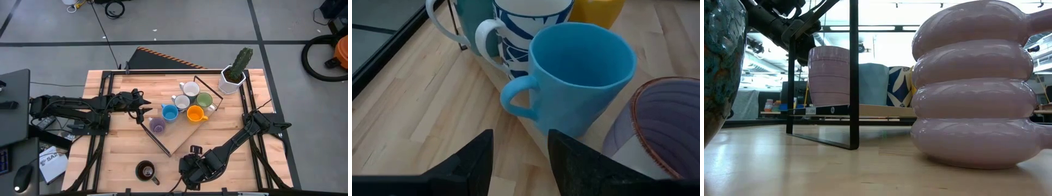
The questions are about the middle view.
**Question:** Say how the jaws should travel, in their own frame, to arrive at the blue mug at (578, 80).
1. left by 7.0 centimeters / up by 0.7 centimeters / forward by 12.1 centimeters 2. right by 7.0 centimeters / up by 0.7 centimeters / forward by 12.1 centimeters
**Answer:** 2

